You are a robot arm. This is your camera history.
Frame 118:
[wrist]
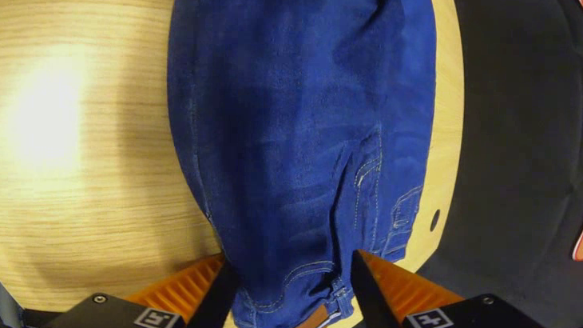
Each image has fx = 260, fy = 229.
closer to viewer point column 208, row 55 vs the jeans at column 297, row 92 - point column 208, row 55
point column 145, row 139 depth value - 3.7in
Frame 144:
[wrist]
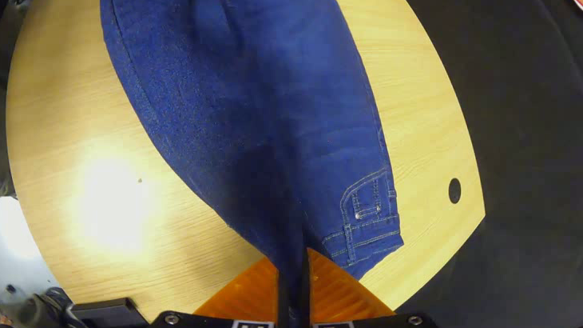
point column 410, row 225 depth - 13.6in
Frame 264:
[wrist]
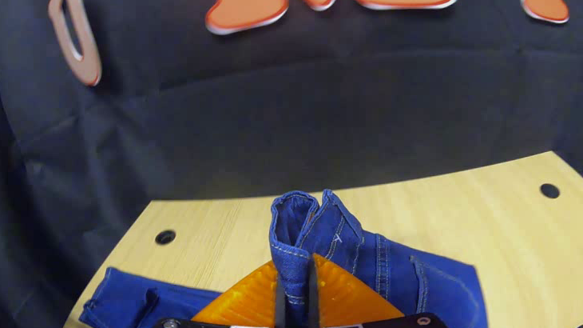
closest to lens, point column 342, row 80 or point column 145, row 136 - point column 342, row 80
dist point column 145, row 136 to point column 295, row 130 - 11.0in
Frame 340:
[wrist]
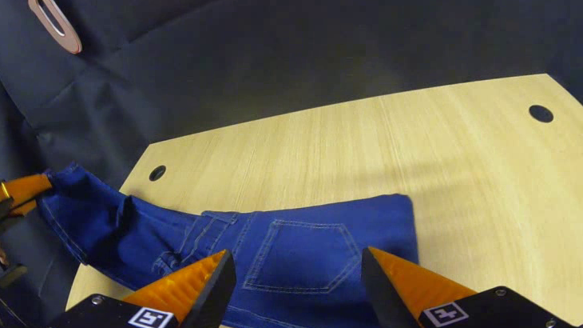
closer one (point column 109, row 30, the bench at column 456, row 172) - the bench at column 456, row 172
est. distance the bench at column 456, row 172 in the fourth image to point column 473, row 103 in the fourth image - 7.1in
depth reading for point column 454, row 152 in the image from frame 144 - 17.4in
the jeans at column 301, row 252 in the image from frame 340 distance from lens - 11.3in
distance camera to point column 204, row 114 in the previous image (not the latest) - 15.3in
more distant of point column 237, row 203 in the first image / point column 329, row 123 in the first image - point column 329, row 123 in the first image
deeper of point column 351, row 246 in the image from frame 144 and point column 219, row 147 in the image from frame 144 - point column 351, row 246 in the image from frame 144
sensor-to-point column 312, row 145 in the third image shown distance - 16.4in
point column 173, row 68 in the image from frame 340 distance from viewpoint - 18.3in
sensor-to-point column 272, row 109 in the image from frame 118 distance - 4.8in
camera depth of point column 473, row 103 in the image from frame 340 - 14.7in
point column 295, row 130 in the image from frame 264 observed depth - 15.9in
